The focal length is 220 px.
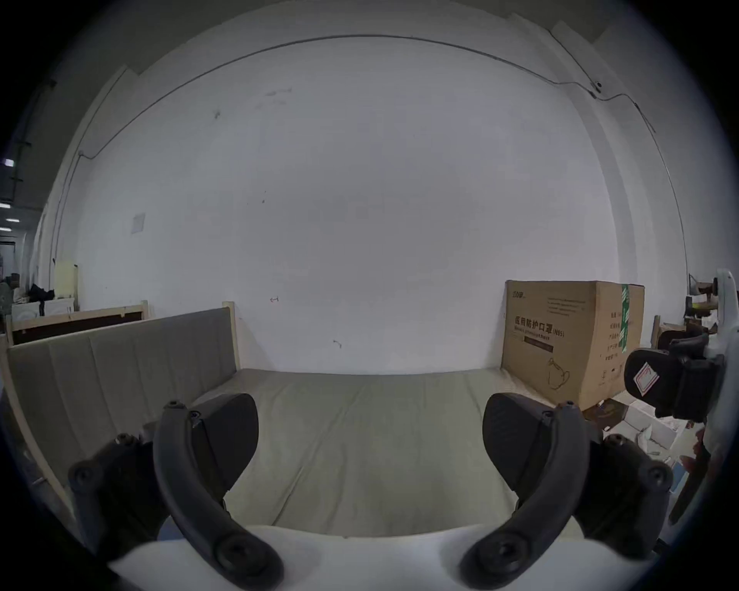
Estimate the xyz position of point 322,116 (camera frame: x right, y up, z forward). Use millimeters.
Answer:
(-287, 1100, 1018)

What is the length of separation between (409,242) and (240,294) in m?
0.94

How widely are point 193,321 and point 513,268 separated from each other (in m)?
1.63

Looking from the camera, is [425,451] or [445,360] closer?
[425,451]

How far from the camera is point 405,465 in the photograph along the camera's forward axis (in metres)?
0.45

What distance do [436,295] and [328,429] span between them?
31.23 inches

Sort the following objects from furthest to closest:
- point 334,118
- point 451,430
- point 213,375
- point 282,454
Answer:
point 334,118, point 213,375, point 451,430, point 282,454

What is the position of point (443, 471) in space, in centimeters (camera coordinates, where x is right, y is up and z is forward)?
(18.3, -43.3, 40.8)

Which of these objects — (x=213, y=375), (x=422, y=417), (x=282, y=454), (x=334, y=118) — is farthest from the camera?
(x=334, y=118)

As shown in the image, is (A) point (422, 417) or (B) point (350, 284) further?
(B) point (350, 284)

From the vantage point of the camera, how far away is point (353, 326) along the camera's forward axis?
1082 mm

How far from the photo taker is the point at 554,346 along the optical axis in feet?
2.22

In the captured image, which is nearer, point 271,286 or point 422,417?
point 422,417

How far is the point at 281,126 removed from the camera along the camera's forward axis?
101.5 centimetres

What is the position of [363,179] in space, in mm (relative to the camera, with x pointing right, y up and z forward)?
(-33, 618, 1044)

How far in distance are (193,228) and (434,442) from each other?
162.7 cm

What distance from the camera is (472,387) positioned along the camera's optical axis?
869 millimetres

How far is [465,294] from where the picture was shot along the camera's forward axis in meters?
1.08

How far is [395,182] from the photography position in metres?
1.05

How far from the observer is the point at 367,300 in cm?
107.7

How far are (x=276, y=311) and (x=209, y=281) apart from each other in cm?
48.2

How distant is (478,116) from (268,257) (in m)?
1.60

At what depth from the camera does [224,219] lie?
3.413ft
